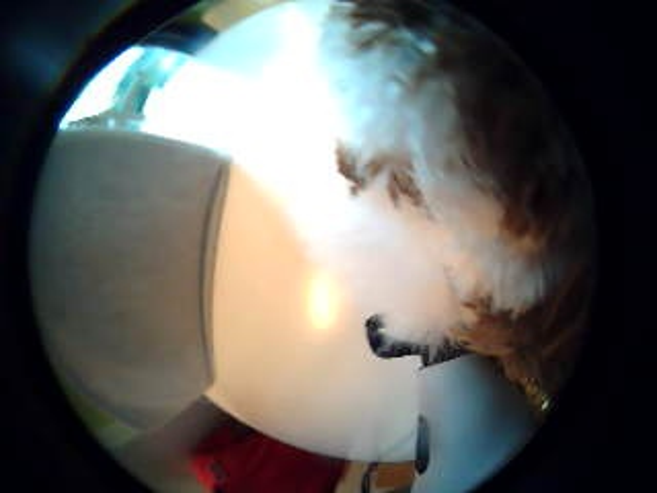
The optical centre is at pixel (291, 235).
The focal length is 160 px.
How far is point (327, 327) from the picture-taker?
0.386 feet
